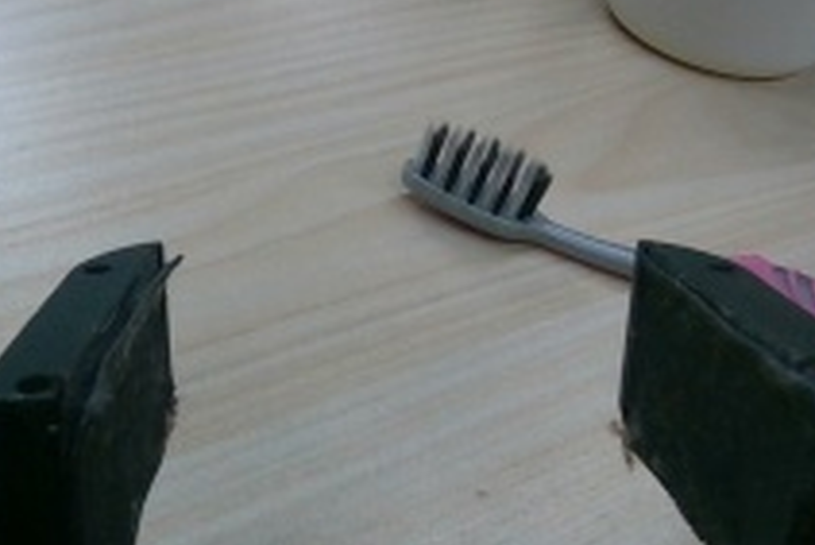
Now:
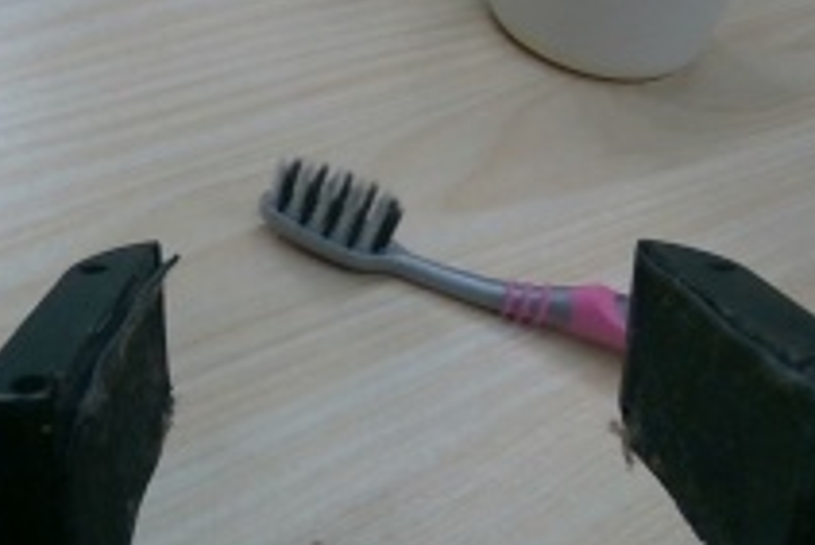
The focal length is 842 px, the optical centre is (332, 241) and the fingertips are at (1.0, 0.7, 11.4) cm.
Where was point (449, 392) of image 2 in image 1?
[605, 357]
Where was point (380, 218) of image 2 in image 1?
[527, 186]
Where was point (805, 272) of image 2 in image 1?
out of view
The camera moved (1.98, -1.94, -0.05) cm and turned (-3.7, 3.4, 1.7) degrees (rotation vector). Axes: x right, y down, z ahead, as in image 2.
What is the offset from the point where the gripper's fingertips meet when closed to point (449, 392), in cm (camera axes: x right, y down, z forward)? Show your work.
In image 1: (605, 357)
Lens distortion: small
Corrected for the turn = (605, 357) rotated by (3.7, -3.4, -1.7) degrees = (552, 293)
Disparity in x = 552 - 449 = 103 px
Pixels from centre = 552 - 332 = 220 px
Depth = (focal length · move right - pixels from centre · move ahead) / disparity = (842 · 1.98 - 220 · (-0.05)) / 103 = (1667.16 - (-11)) / 103 = 1678.16 / 103 = 16.3 cm
Right of the camera = (x - centre x) · depth / focal length = (449 - 332) · 16.3 / 842 = 2.3 cm
Down from the camera = (y - centre y) · depth / focal length = (392 - 241) · 16.3 / 842 = 2.9 cm
Offset = (right, down, depth) - fingertips = (2.3, 2.9, 16.3) - (1.0, 0.7, 11.4) = (1.3, 2.2, 4.9) cm
Between the fingers? no
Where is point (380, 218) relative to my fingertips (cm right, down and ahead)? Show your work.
In image 1: (527, 186)
Lens distortion: small
Corrected for the turn = (527, 186) rotated by (3.7, -3.4, -1.7) degrees = (474, 127)
Disparity in x = 474 - 380 = 94 px
Pixels from centre = 474 - 332 = 142 px
Depth = (focal length · move right - pixels from centre · move ahead) / disparity = (842 · 1.98 - 142 · (-0.05)) / 94 = (1667.16 - (-7.1)) / 94 = 1674.26 / 94 = 17.8 cm
Right of the camera = (x - centre x) · depth / focal length = (380 - 332) · 17.8 / 842 = 1.0 cm
Down from the camera = (y - centre y) · depth / focal length = (218 - 241) · 17.8 / 842 = -0.5 cm
Offset = (right, down, depth) - fingertips = (1.0, -0.5, 17.8) - (1.0, 0.7, 11.4) = (0.0, -1.2, 6.4) cm
Between the fingers? no
